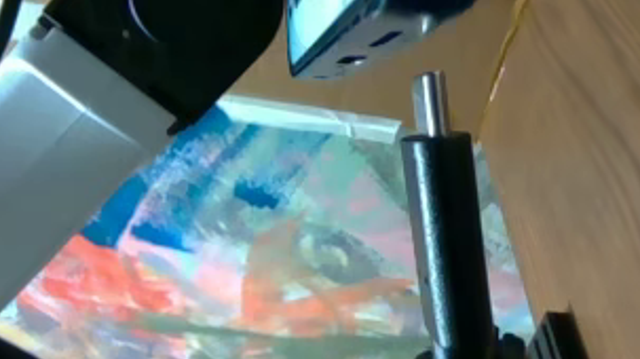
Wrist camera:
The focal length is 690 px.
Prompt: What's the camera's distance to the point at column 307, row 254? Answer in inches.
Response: Estimated at 41.5 in.

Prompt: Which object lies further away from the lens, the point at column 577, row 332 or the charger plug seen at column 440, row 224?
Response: Probably the point at column 577, row 332.

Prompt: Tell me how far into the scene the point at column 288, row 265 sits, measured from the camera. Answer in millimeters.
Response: Maybe 1067 mm.

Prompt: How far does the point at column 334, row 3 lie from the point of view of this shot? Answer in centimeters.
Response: The camera is 6.3 cm from the point at column 334, row 3.

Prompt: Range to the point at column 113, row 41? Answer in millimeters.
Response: It's 225 mm away.

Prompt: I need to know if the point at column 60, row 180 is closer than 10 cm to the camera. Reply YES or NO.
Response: NO

